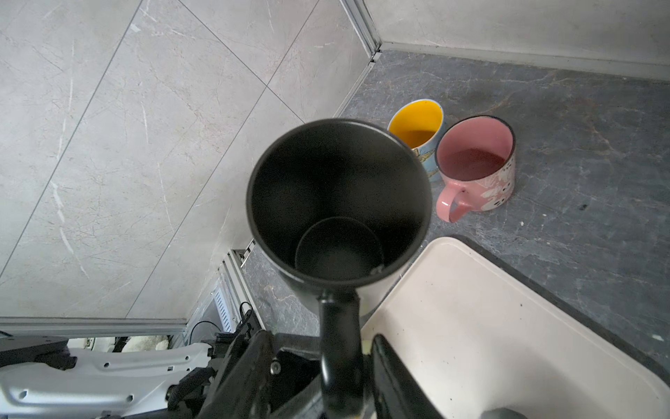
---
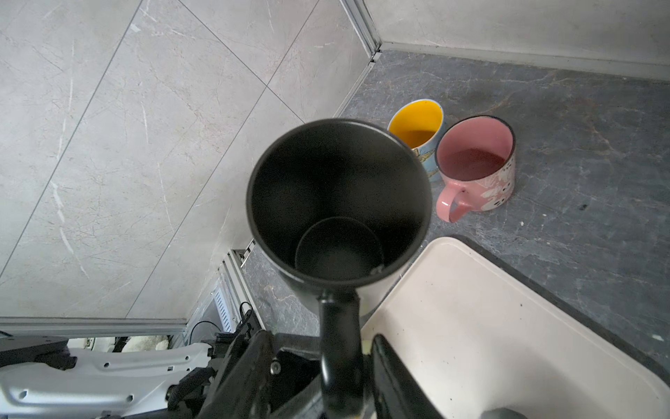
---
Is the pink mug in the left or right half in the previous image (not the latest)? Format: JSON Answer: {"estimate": "right"}
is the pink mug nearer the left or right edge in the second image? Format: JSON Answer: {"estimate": "right"}
